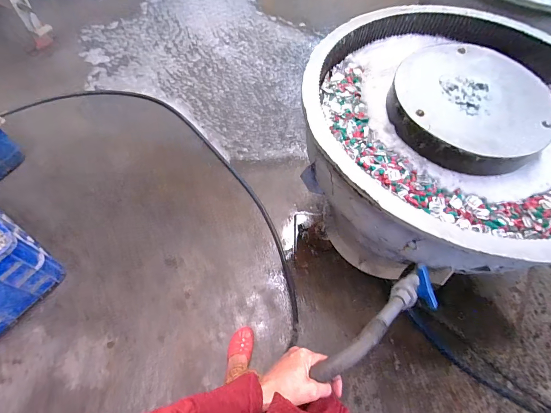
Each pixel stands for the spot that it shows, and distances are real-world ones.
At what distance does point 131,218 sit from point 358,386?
1.356 meters

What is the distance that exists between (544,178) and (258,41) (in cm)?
230.5

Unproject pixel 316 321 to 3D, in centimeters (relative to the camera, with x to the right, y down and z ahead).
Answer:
(18.7, 52.3, 140.9)

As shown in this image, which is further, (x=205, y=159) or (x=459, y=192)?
(x=205, y=159)

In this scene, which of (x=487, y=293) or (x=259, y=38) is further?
(x=259, y=38)

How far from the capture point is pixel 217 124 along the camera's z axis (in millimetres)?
2033

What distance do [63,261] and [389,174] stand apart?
150.4cm

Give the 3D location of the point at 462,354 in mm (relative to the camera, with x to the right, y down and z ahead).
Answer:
(799, 632, 1325)

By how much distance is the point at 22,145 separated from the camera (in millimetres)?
1757

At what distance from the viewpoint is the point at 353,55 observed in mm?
1160

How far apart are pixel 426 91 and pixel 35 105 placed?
2.066 m

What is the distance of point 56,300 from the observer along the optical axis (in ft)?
4.535

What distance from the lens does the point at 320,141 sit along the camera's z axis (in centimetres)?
80.1

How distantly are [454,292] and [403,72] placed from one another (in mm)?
1028

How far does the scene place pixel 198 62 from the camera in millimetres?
2391

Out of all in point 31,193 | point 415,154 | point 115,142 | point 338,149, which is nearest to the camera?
point 338,149

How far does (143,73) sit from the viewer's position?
89.86 inches

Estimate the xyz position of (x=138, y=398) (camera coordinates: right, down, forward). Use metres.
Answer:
(-0.536, 0.754, 1.217)

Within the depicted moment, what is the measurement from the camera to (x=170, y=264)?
1.489 metres

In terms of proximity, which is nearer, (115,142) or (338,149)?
(338,149)

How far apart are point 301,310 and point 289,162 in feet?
2.794

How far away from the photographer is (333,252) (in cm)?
152.0

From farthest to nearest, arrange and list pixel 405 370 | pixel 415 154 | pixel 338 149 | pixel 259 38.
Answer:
pixel 259 38, pixel 405 370, pixel 415 154, pixel 338 149
